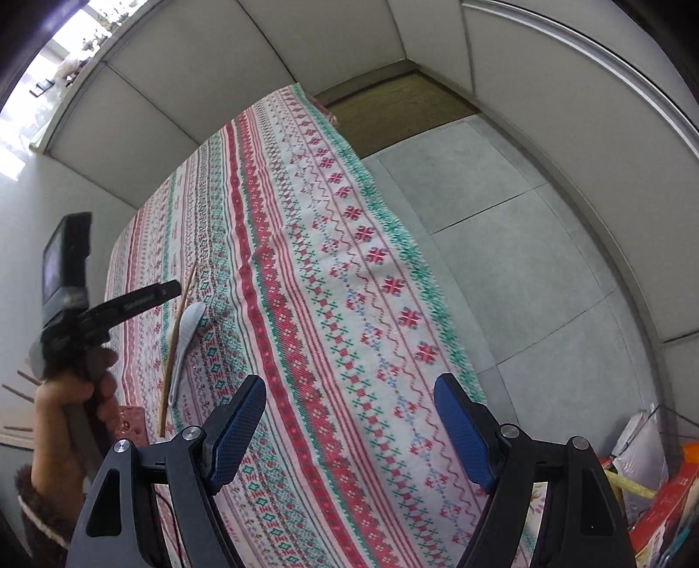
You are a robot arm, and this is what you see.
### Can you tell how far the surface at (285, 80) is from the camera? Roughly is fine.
Depth: 63 cm.

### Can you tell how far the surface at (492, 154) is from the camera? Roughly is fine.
Depth: 54 cm.

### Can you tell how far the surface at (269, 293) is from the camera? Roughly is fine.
Depth: 24 cm.

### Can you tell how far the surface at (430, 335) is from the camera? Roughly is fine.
Depth: 19 cm.

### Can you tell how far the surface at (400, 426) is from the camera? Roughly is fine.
Depth: 18 cm.

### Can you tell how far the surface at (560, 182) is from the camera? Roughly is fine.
Depth: 42 cm.

